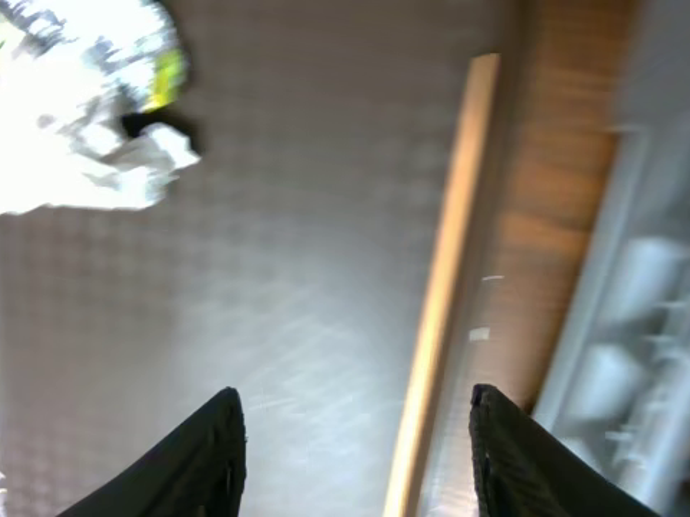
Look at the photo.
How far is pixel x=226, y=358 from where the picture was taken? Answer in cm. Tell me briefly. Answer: 26.0 cm.
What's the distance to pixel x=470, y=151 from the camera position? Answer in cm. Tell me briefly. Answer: Looks like 21.1 cm.
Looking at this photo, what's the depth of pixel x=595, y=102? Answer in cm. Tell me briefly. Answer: Roughly 19.7 cm.
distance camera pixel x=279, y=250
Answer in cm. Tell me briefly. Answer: 24.0 cm from the camera.
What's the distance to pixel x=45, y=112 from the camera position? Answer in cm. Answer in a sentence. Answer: It's about 21.3 cm away.
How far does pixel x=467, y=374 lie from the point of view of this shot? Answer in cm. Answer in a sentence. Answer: Pixel x=467, y=374 sits about 23.7 cm away.
